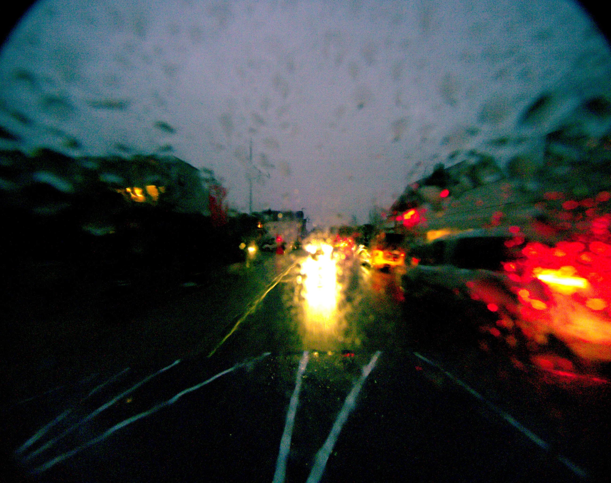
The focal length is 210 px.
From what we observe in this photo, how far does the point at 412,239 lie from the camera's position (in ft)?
73.9

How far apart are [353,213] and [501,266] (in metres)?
46.1

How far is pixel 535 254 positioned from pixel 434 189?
29361mm

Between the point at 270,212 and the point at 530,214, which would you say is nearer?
the point at 530,214

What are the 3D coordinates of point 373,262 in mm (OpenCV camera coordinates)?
(3812, 1077, 12183)

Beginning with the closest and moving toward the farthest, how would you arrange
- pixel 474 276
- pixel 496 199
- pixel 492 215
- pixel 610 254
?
pixel 610 254 → pixel 474 276 → pixel 492 215 → pixel 496 199

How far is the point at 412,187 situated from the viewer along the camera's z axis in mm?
40086

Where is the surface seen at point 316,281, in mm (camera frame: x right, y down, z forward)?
(420, 1611, 9130)

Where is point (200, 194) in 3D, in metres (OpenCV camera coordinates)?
(-14.82, -6.85, 30.04)

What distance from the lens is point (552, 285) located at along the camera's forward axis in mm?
2395

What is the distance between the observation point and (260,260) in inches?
739

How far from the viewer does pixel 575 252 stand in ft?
7.72

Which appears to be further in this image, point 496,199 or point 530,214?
point 496,199

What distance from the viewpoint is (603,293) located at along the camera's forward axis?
2.28m

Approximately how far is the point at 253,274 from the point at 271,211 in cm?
4250

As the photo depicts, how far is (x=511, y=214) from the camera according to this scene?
35.1ft

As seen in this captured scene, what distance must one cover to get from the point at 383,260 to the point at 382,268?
0.48 meters

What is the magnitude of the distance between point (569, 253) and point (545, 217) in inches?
408

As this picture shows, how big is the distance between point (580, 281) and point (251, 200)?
491 inches

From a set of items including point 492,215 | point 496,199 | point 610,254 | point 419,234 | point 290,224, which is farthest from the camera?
point 290,224

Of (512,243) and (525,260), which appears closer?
(525,260)

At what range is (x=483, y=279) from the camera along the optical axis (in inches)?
128

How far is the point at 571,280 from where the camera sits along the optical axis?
7.60 feet
